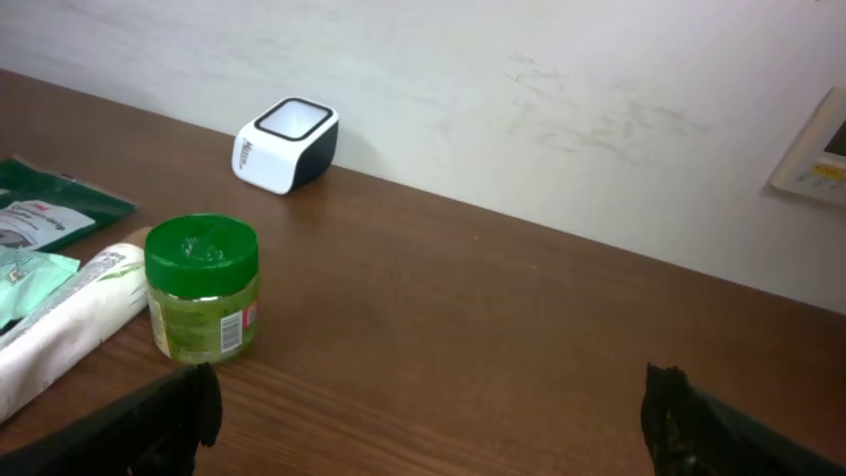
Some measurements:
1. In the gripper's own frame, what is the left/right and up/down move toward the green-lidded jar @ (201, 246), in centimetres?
13.7 cm to the left, 4.5 cm down
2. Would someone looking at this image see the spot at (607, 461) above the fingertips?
No
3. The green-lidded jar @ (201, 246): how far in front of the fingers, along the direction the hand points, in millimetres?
167 mm
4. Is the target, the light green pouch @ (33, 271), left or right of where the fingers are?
Left
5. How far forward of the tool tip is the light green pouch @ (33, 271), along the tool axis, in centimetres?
16.3 cm
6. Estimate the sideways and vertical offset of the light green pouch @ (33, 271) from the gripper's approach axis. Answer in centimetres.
24.6 cm to the left, 6.1 cm down
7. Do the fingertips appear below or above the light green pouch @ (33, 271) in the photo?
Below
